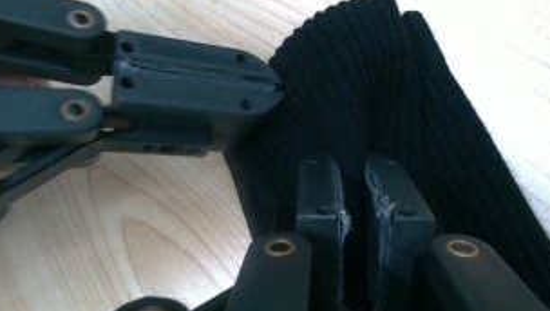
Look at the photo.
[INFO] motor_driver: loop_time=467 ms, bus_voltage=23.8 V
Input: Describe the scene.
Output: A piece of black ribbed fabric, possibly a sock, lies folded on a light surface with wood grain. One dark gripper reaches in from the left to the fabric's edge, and the two fingers of another extend over it from the bottom.
Input: Where along the depth axis is the spot at pixel (330,183), counting from the camera in millimeters?
Output: 81 millimetres, roughly.
Input: Please tell me the depth of the spot at pixel (355,67) as seen from the camera. [millimeters]
Output: The spot at pixel (355,67) sits about 97 millimetres away.
Input: Which has more distance from the camera: the sock located at (379,80) or the spot at pixel (187,203)?
Output: Looks like the spot at pixel (187,203).
Input: Please tell me the depth of the spot at pixel (350,93) as seen from the camera. [millimeters]
Output: Its depth is about 96 millimetres.
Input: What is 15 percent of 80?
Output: 15 percent of 80 is 12.
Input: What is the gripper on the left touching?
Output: It appears to be touching the edge of a black ribbed fabric item, possibly a sock.
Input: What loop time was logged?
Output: The logged loop time was 467 ms.
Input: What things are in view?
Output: Two dark grippers, black ribbed fabric, light wooden surface
